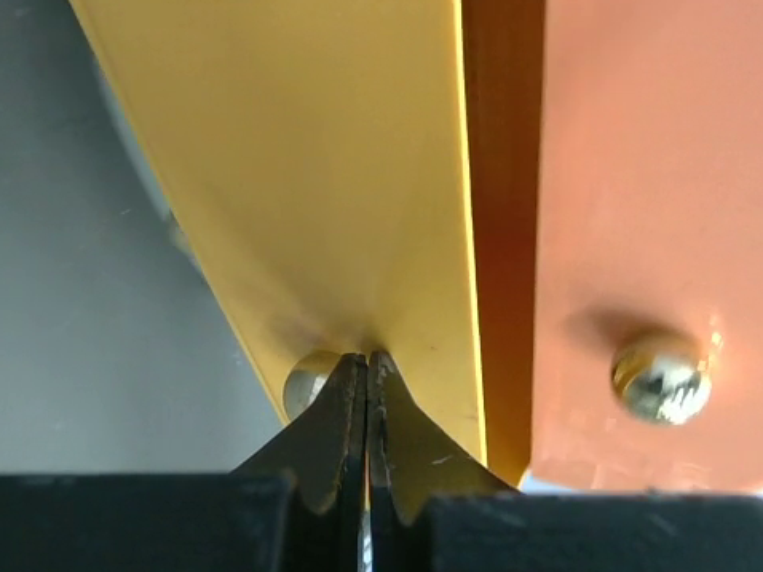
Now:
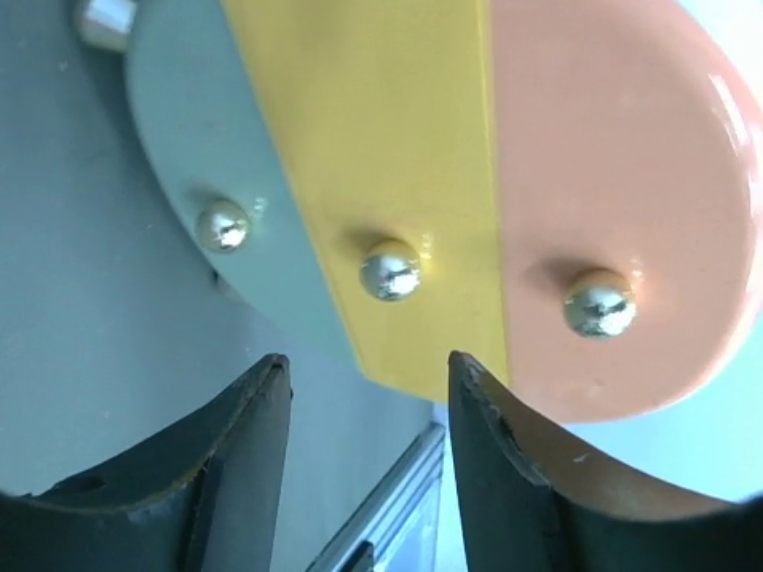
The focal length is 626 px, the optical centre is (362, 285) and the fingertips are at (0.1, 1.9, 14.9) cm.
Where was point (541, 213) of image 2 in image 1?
[596, 251]
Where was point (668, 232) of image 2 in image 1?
out of view
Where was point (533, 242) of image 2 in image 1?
[582, 285]
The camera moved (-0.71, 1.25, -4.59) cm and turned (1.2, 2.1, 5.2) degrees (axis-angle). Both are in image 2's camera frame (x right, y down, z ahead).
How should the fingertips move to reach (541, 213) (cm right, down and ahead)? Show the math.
Same point in image 1: (596, 251)
Lens distortion: small
Corrected for the turn = (596, 251) rotated by (-1.2, -2.1, -5.2) degrees = (567, 245)
Disparity in y = 245 - 213 = 32 px
Pixels from centre = 245 - 285 = -40 px
Depth = (focal length * move down - pixels from centre * move ahead) / disparity = (626 * 1.25 - (-40) * (-4.59)) / 32 = (782.5 - 183.6) / 32 = 598.9 / 32 = 18.7 cm
Right of the camera = (x - centre x) * depth / focal length = (541 - 362) * 18.7 / 626 = 5.3 cm
Down from the camera = (y - centre y) * depth / focal length = (213 - 285) * 18.7 / 626 = -2.2 cm
From the fingertips = (right, down, depth) - fingertips = (5.3, -2.2, 18.7) - (0.1, 1.9, 14.9) = (5.2, -4.1, 3.8) cm
Would the fingertips close on that exact spot? no
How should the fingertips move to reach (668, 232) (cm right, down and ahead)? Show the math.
Same point in image 1: out of view, so can't triangulate
Depth ~ 17.7 cm
Right of the camera = (x - centre x) * depth / focal length = (668 - 362) * 17.7 / 626 = 8.7 cm
Down from the camera = (y - centre y) * depth / focal length = (232 - 285) * 17.7 / 626 = -1.5 cm
From the fingertips = (right, down, depth) - fingertips = (8.7, -1.5, 17.7) - (0.1, 1.9, 14.9) = (8.6, -3.4, 2.8) cm
Would the fingertips close on that exact spot? no
